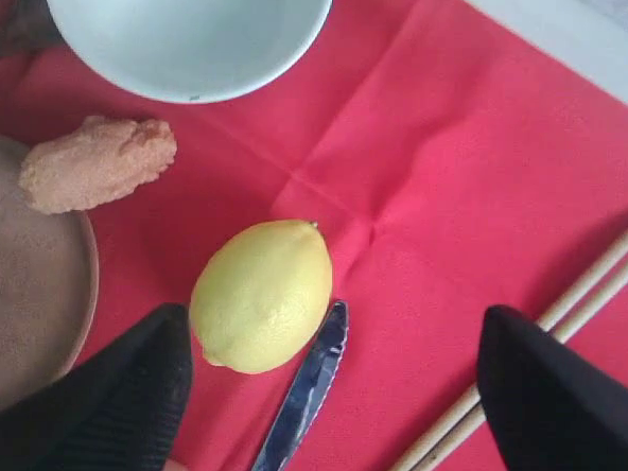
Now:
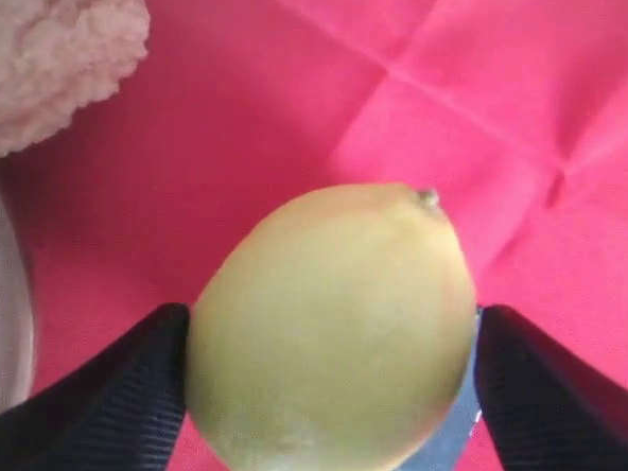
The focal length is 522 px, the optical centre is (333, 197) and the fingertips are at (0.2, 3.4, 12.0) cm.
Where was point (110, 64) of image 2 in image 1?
[156, 165]
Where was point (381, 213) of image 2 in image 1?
[293, 229]
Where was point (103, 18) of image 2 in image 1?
[157, 143]
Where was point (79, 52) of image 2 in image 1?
[144, 158]
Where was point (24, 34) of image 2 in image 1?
[123, 148]
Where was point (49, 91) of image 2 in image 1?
[129, 175]
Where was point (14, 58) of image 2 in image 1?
[117, 158]
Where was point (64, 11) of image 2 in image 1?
[139, 139]
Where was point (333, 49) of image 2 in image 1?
[265, 164]
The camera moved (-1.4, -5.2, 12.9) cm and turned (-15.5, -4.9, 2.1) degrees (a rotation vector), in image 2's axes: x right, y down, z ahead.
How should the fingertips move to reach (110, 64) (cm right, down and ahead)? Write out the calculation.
Same point in image 1: (156, 165)
Lens distortion: small
Without the rotation = (156, 165) rotated by (15.5, 4.9, -2.1) degrees = (193, 26)
Parallax in x = 193 - 110 = 83 px
Pixels from centre = 193 - 333 = -140 px
Depth = (focal length * move right - pixels from centre * move ahead) / parallax = (522 * (-1.4) - (-140) * 12.9) / 83 = (-730.8 - (-1806)) / 83 = 1075.2 / 83 = 13.0 cm
Right of the camera = (x - centre x) * depth / focal length = (110 - 333) * 13.0 / 522 = -5.6 cm
Down from the camera = (y - centre y) * depth / focal length = (64 - 197) * 13.0 / 522 = -3.3 cm
From the fingertips = (right, down, depth) - fingertips = (-5.6, -3.3, 13.0) - (0.2, 3.4, 12.0) = (-5.8, -6.7, 1.0) cm
Between the fingers? no
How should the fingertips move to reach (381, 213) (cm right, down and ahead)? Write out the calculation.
Same point in image 1: (293, 229)
Lens distortion: small
Without the rotation = (293, 229) rotated by (15.5, 4.9, -2.1) degrees = (336, 87)
Parallax in y = 87 - 213 = -126 px
Pixels from centre = 87 - 197 = -110 px
Depth = (focal length * move down - pixels from centre * move ahead) / parallax = (522 * (-5.2) - (-110) * 12.9) / (-126) = (-2714.4 - (-1419)) / (-126) = -1295.4 / (-126) = 10.3 cm
Right of the camera = (x - centre x) * depth / focal length = (381 - 333) * 10.3 / 522 = 0.9 cm
Down from the camera = (y - centre y) * depth / focal length = (213 - 197) * 10.3 / 522 = 0.3 cm
From the fingertips = (right, down, depth) - fingertips = (0.9, 0.3, 10.3) - (0.2, 3.4, 12.0) = (0.7, -3.1, -1.7) cm
Between the fingers? no
